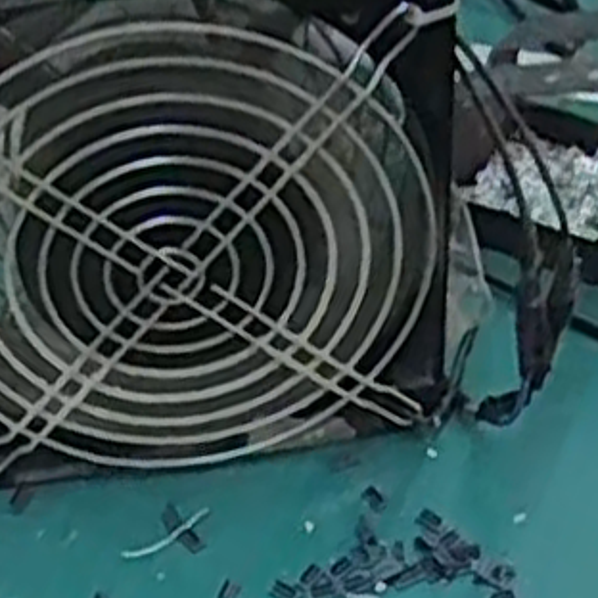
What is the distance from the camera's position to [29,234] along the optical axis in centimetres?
32.3

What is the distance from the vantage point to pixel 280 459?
0.382 meters

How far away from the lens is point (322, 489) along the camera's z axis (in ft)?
1.217

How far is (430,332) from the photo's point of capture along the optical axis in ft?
1.218

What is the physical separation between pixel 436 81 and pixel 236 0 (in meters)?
0.055

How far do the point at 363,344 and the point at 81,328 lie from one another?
0.078 m

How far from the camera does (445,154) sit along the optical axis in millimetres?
331

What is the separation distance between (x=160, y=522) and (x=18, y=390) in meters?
0.056

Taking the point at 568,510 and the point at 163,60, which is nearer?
the point at 163,60

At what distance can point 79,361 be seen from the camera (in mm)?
349

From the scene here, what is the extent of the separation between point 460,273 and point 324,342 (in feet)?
0.151

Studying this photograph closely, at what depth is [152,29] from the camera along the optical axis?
299 millimetres

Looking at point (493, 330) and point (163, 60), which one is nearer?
point (163, 60)

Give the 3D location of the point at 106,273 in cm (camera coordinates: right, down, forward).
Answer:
(-5.0, -0.7, 33.2)

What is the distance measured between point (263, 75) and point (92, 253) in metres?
0.064

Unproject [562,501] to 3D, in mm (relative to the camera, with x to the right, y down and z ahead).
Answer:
(77, 59, 367)

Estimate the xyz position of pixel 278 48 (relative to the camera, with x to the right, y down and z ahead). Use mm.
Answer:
(-5, -58, 302)

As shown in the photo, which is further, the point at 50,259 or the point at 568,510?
the point at 568,510

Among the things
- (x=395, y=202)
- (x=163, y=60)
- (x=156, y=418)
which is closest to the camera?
(x=163, y=60)

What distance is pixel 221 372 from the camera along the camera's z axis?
1.173 ft

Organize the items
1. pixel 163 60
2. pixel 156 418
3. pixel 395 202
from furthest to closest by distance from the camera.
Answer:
pixel 156 418
pixel 395 202
pixel 163 60

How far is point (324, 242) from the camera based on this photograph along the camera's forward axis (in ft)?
1.105

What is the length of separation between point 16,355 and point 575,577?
0.164 meters
